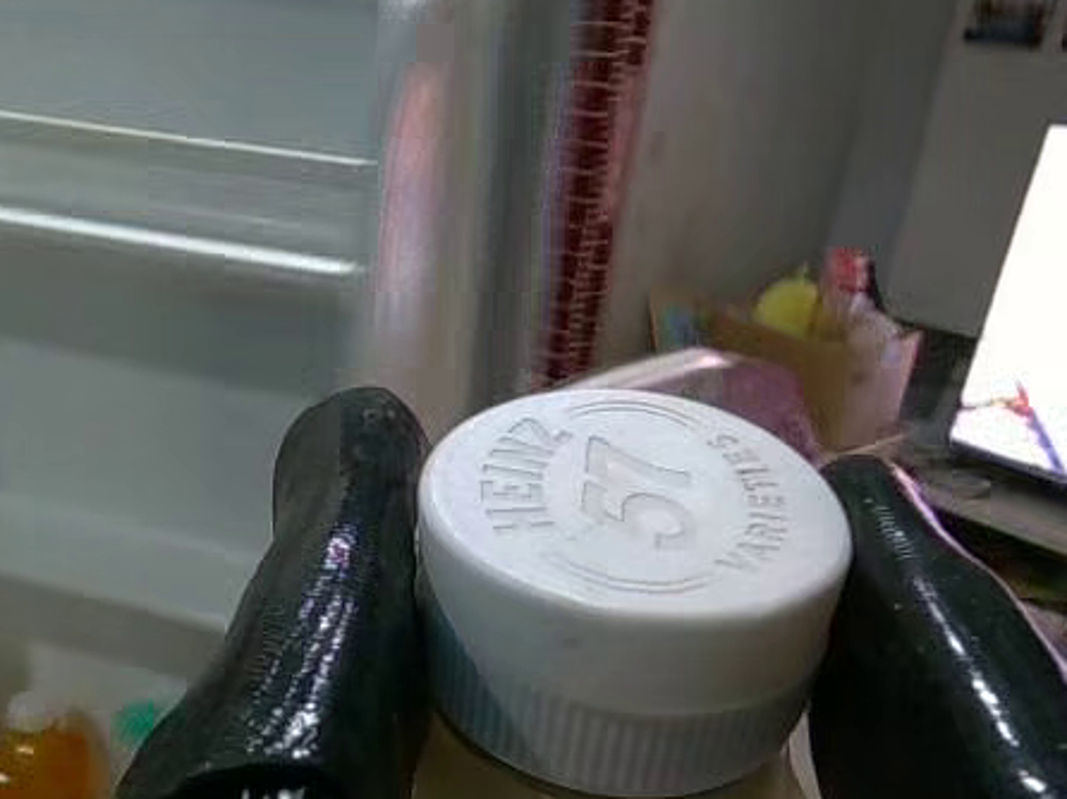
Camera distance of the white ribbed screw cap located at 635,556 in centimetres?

The distance between the camera and the white ribbed screw cap located at 635,556 comes out to 7.4 centimetres.

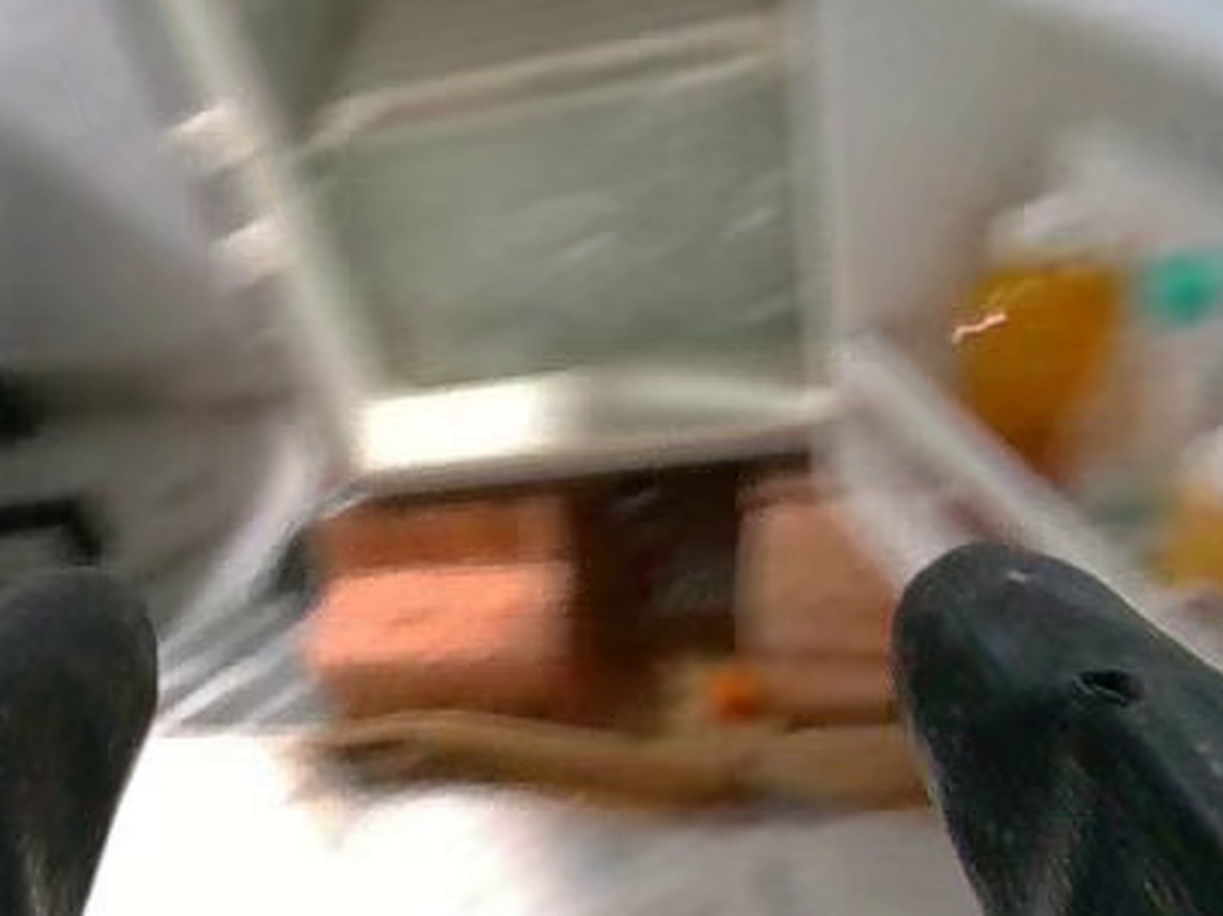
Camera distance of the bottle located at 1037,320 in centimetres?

The distance between the camera and the bottle located at 1037,320 comes out to 53.4 centimetres.

